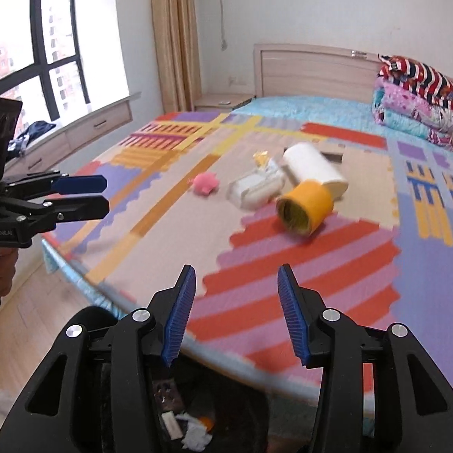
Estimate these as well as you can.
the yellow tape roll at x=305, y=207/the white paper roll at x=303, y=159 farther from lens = white paper roll
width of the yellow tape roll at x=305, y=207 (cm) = 6.0
